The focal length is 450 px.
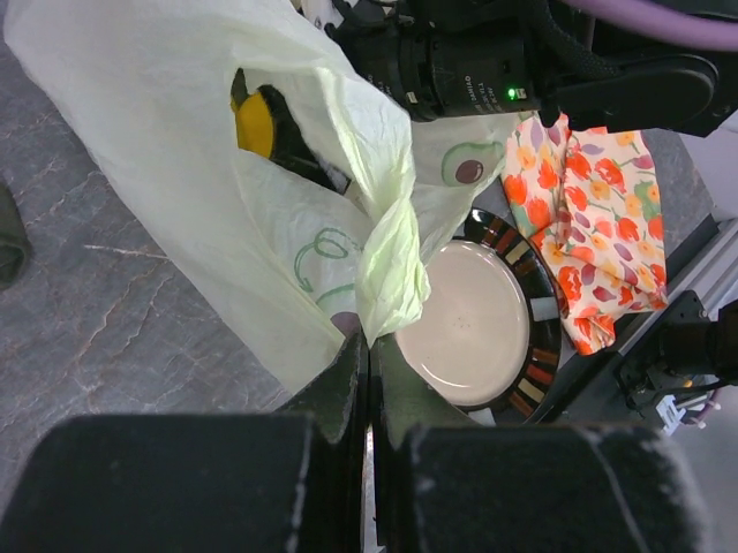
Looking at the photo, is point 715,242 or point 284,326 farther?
point 715,242

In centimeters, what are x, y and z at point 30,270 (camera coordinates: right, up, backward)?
(-23.8, 0.5, -30.8)

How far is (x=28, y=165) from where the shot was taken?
317 mm

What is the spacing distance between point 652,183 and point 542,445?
63.8 cm

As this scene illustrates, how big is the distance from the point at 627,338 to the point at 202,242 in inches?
21.15

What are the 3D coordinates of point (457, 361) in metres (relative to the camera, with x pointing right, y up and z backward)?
(0.077, -0.079, -0.428)

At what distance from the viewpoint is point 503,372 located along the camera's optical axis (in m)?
0.446

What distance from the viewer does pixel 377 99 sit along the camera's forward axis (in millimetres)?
129

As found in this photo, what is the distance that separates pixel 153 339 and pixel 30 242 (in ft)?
0.347

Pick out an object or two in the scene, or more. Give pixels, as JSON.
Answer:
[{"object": "yellow fruit", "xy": [255, 125]}]

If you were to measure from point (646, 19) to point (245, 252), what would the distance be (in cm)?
17.0

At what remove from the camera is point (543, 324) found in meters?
0.467

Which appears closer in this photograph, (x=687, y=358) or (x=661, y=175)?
(x=687, y=358)

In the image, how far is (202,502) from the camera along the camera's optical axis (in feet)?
0.098

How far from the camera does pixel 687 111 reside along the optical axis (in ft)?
0.574

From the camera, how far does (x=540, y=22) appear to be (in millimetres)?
178

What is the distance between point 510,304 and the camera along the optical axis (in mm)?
465

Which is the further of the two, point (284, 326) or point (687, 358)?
point (687, 358)
